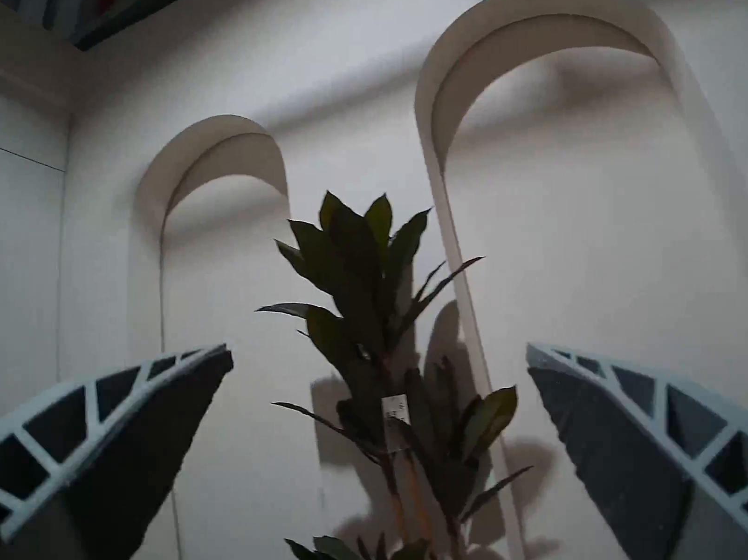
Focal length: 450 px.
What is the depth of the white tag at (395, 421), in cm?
103.1
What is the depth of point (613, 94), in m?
1.401
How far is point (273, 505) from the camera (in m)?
1.469
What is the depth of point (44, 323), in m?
1.741
